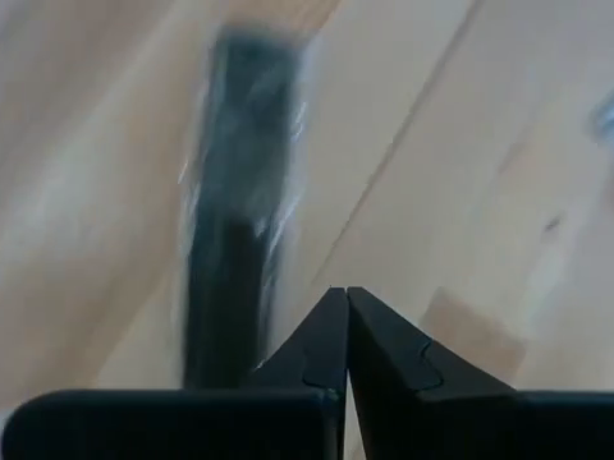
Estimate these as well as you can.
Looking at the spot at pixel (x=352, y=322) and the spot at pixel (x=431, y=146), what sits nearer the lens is the spot at pixel (x=352, y=322).
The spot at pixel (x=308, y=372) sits 6.1 centimetres from the camera.
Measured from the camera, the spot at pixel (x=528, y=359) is 16.3 centimetres away.
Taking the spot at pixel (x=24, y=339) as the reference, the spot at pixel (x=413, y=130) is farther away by 3.6 centimetres.
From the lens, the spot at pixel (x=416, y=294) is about 15.2 centimetres away.
